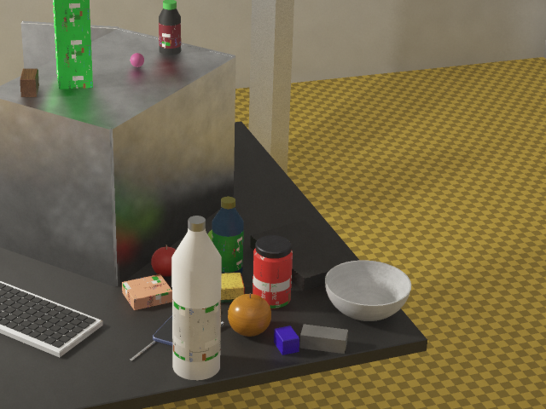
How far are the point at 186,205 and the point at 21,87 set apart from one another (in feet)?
1.488

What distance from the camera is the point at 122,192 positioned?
243.5 cm

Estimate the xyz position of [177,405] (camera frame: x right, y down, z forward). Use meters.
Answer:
(-0.276, 0.577, 3.516)

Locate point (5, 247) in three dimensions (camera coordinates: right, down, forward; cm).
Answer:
(-57.4, 9.3, 262.9)

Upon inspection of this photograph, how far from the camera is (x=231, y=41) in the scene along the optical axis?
5482mm

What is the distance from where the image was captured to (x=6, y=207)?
8.454 ft

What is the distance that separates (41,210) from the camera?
2.528 meters

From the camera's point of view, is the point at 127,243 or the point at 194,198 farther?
the point at 194,198

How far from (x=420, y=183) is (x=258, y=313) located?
2570 mm

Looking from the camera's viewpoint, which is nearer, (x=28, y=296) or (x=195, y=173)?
(x=28, y=296)

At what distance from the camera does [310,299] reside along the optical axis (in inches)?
98.09

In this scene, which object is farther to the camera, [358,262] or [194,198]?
[194,198]

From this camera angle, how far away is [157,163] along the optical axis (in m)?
2.524

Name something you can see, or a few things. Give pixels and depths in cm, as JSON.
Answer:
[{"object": "block", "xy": [323, 338], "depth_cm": 231.8}, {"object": "box", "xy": [147, 291], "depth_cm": 244.9}]

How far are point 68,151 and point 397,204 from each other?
2393 mm

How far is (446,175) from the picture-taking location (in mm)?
4881

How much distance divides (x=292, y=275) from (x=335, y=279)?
0.107 metres

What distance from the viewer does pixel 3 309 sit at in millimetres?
2394
